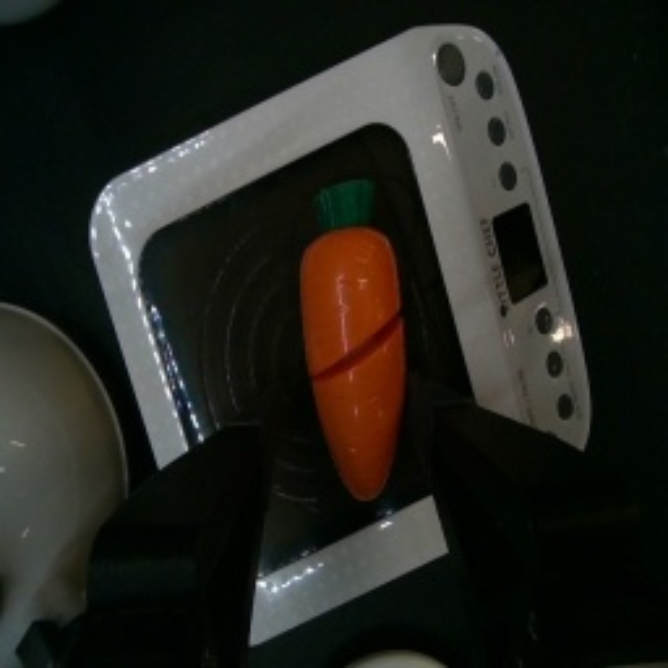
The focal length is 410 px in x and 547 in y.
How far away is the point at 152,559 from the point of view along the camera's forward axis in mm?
70

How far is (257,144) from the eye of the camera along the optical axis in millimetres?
153

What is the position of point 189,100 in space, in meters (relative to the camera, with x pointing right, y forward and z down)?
(-0.060, 0.167, -0.073)

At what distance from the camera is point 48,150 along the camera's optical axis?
0.17 metres

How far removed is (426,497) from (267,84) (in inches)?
5.57

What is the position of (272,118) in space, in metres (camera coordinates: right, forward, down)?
(-0.024, 0.153, -0.061)

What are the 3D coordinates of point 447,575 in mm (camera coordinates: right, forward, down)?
(50, 183, 80)

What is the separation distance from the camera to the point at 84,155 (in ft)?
0.55

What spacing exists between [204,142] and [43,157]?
0.240 ft

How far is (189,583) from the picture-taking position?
6.9cm

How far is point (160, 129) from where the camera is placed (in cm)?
16.7

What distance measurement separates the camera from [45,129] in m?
0.17

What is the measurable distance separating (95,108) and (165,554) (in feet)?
0.51

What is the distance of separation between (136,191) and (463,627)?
19.6 centimetres

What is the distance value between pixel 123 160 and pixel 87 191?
0.72 inches

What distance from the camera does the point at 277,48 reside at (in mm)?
167

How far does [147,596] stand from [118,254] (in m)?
0.11

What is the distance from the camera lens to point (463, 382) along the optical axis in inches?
6.40
